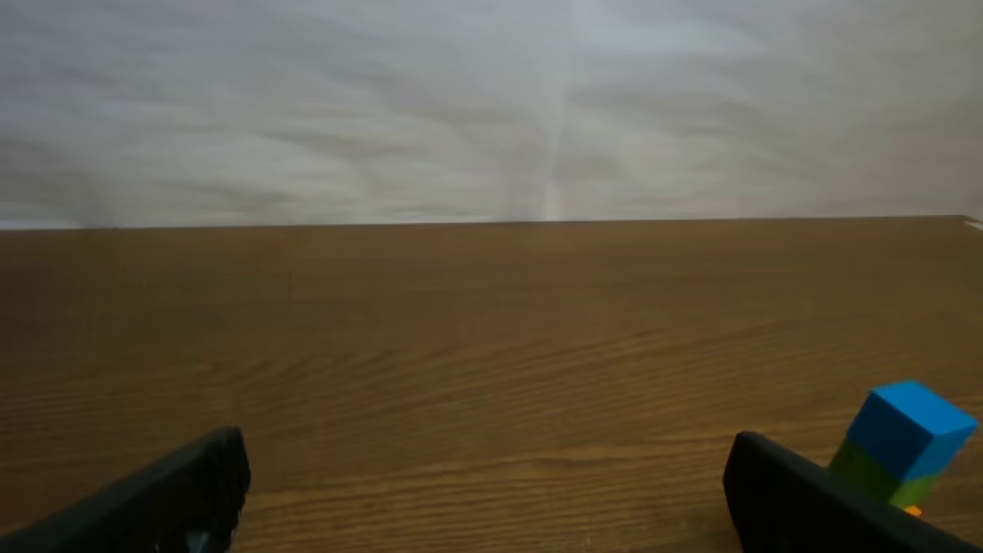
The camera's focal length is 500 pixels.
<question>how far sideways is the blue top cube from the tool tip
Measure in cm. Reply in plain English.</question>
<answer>Laterally, the blue top cube lies away from the gripper tips by 18.1 centimetres to the right.</answer>
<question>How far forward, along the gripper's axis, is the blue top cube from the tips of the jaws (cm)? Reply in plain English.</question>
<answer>For the fingertips to be even with the blue top cube, the arm must advance 10.3 centimetres.</answer>
